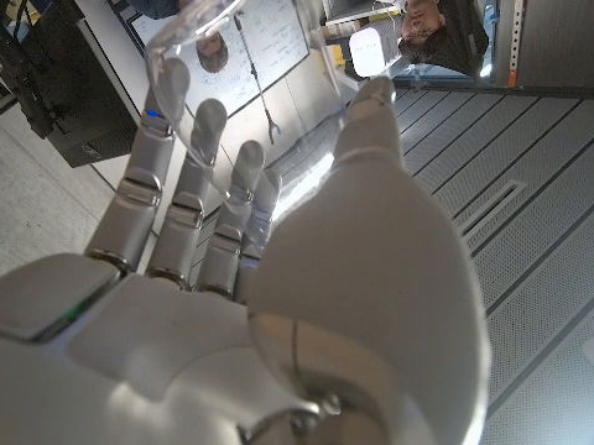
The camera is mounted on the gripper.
Which of the point at (484, 68) and the point at (521, 364) is at the greater distance from the camera?
1: the point at (521, 364)
2: the point at (484, 68)
2
What depth would a depth sensor at the camera report for the point at (439, 63)?
1: 2.34 metres
2: 3.86 metres
3: 1.42 metres
4: 0.86 metres
1
So how far away from us is the point at (78, 131) in this picture?
1: 3.79 metres
2: 0.86 metres
3: 0.41 metres
4: 1.80 metres
2
I want to know how far the point at (473, 120) is from the camera.
1: 2.11 metres
2: 0.56 metres
3: 1.09 metres
1
Tell me the distance from the viewpoint to the point at (410, 152).
1: 1.01 metres
2: 2.13 metres
3: 0.48 metres
4: 0.23 metres
2
Estimate the camera's range to the point at (514, 142).
1: 1.23 metres
2: 0.82 metres
3: 2.76 metres
4: 1.84 metres
4
Say how far the point at (473, 120) is from the point at (439, 63).
1: 0.13 metres
2: 0.07 metres
3: 0.27 metres
4: 0.56 metres
4
